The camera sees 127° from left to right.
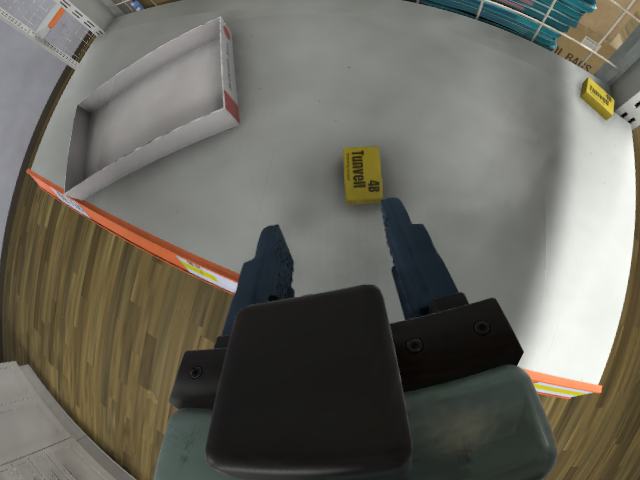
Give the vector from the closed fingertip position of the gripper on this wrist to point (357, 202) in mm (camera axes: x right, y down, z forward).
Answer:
(15, -19, 18)

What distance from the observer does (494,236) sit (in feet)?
0.54

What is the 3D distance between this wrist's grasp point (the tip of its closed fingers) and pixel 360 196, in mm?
30

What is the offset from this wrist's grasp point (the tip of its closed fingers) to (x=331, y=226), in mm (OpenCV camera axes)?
(-1, -5, 25)

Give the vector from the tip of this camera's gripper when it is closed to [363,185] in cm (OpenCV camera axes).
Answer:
(1.8, -2.9, 1.2)

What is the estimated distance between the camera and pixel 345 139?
188 millimetres

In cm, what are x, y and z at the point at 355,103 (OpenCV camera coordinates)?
(2.5, -9.8, 19.0)

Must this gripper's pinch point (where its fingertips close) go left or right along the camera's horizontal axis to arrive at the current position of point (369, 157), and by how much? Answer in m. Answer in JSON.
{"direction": "right", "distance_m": 0.023}

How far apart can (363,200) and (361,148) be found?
0.03 m

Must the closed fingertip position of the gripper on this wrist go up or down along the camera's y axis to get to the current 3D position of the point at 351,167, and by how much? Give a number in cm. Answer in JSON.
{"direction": "up", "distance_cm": 4.1}

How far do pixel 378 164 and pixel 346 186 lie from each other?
2.4 centimetres

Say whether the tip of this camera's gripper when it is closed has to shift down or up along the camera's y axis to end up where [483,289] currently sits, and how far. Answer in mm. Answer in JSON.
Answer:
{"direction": "down", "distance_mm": 35}

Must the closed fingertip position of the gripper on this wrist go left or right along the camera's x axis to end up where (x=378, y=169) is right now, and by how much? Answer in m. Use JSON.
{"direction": "right", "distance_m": 0.028}

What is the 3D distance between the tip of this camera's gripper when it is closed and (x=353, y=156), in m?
0.05

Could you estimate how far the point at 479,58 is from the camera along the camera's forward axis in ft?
0.58

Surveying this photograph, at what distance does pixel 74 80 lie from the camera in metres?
0.28

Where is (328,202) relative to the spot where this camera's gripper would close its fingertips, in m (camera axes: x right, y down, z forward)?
(-0.003, -0.020, 0.027)

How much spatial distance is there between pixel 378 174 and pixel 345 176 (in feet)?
0.07

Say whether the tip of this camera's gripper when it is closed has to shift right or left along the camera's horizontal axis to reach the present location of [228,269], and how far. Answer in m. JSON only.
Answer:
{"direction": "left", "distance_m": 0.071}

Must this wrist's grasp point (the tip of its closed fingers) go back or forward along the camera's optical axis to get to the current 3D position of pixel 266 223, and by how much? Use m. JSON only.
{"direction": "forward", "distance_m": 0.032}
